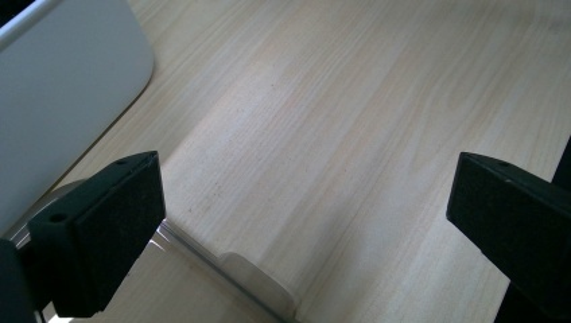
From the camera, how far is the point at x=362, y=18?
(A) 73.2 centimeters
(B) 38.5 centimeters
(C) 139.1 centimeters
(D) 20.3 centimeters
(D)
What is the depth value of the point at x=517, y=191?
(A) 6.8 centimeters
(B) 11.5 centimeters
(A)
I need to know if the point at x=213, y=67 is closer than 27 centimeters to the camera.
(A) No
(B) Yes
(B)
What distance is the point at x=202, y=203 from the camera at?
(A) 15.9 centimeters
(B) 3.5 centimeters
(C) 7.5 centimeters
(D) 1.6 centimeters
(A)
